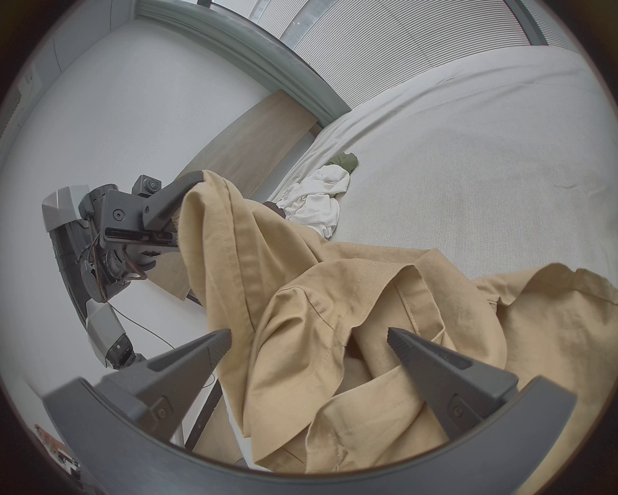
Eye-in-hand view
The distance between the camera and pixel [231, 164] comes out to 0.828 meters.
The nearer to the camera, of pixel [170, 149] and pixel [156, 210], is pixel [156, 210].
Along the camera's viewing axis, pixel [156, 273] is 0.651 meters out.
